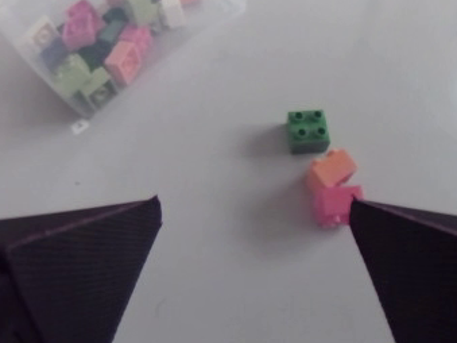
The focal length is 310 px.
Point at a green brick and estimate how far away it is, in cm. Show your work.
Pixel: (308, 122)
Edges: (305, 111), (309, 153)
Apparent span = sqrt((309 - 305)**2 + (153 - 111)**2) = 42 px
Actual span ~ 3.5 cm
Depth = focal length * actual span / apparent span = 310 * 3.5 / 42 = 25.8 cm
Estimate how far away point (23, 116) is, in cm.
27.9
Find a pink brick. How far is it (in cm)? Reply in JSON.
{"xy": [334, 197], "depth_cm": 20.7}
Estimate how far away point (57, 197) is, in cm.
23.4
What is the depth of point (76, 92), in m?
0.241
